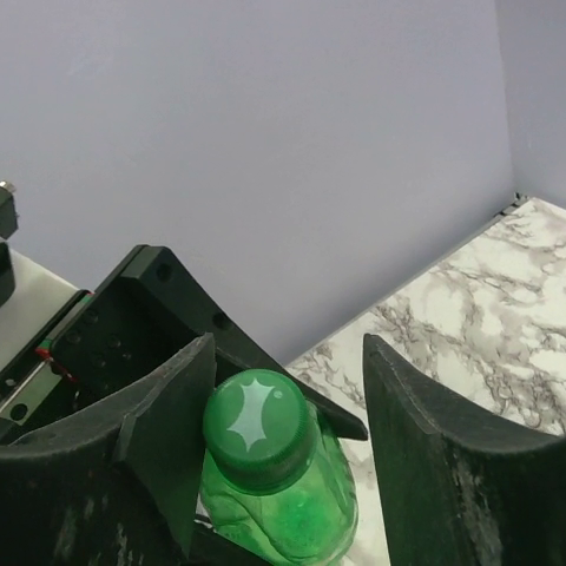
[request] How is the green bottle positioned relative to the gripper's fingertips? Answer with x, y, z in cm, where the camera axes are x forward, y left, z up.
[reply] (0.5, -0.2, -6.0)
